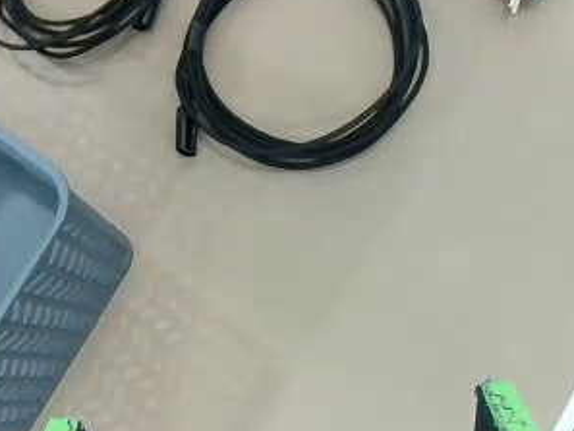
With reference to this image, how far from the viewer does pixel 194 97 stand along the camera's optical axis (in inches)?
17.77

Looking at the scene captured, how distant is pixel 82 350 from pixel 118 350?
0.026 meters

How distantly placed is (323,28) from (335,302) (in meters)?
0.187

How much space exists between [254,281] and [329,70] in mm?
148

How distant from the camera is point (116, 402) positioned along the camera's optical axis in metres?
0.423

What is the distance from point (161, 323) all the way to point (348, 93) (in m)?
0.192

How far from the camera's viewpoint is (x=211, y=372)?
0.421 m

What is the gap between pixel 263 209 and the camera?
44.1cm

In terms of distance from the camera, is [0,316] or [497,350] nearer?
[0,316]

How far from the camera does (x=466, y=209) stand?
42.6 cm

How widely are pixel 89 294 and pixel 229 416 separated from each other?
0.112m

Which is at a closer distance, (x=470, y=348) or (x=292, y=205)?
(x=470, y=348)

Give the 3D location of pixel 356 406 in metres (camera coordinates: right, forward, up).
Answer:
(0.042, 0.407, -0.115)

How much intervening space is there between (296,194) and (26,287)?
0.185 m

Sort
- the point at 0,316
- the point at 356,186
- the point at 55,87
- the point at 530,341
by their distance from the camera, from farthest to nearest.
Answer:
the point at 55,87, the point at 356,186, the point at 530,341, the point at 0,316

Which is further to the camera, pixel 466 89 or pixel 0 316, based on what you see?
pixel 466 89

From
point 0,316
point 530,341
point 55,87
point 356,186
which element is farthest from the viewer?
point 55,87

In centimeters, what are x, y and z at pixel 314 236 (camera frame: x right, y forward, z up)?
(1.7, 43.3, -1.3)

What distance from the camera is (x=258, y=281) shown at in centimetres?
43.1

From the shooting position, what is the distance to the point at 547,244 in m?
0.416

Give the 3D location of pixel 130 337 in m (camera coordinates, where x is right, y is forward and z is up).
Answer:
(-0.100, 0.432, -0.077)

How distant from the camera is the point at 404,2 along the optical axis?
442 mm

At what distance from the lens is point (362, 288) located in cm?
42.2
